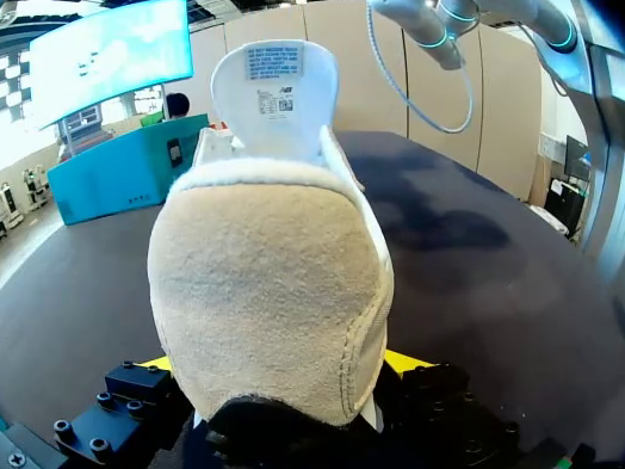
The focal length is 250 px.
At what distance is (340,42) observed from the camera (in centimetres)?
166.2

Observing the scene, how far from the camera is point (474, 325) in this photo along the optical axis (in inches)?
5.71

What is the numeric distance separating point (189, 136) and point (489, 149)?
2.597 m

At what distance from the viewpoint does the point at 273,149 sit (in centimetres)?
14.9

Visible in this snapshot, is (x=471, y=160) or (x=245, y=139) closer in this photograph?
(x=245, y=139)

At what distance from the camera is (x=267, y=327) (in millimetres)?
50

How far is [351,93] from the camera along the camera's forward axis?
190.6 cm

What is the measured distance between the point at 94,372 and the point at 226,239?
178 millimetres

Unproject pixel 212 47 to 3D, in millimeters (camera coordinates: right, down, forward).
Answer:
(-913, -1893, 1847)

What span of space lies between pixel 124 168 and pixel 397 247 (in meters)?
0.433

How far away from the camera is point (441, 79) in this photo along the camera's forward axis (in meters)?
1.704

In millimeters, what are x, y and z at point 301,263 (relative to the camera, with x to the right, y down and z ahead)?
(-2, 6, 49)

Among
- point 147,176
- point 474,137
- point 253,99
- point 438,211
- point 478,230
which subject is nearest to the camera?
point 253,99

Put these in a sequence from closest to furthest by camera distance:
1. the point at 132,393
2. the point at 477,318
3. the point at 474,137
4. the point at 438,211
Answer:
the point at 132,393, the point at 477,318, the point at 438,211, the point at 474,137

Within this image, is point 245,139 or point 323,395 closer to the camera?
point 323,395

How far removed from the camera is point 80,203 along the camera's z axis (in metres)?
0.349

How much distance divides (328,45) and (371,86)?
50.6cm

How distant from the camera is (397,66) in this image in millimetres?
1710

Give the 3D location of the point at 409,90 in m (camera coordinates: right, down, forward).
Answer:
(0.859, -1.251, 1.809)

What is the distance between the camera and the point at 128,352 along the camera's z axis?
5.08 inches

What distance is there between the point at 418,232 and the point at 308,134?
16.9cm

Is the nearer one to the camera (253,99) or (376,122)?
(253,99)

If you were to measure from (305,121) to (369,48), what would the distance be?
7.186 ft
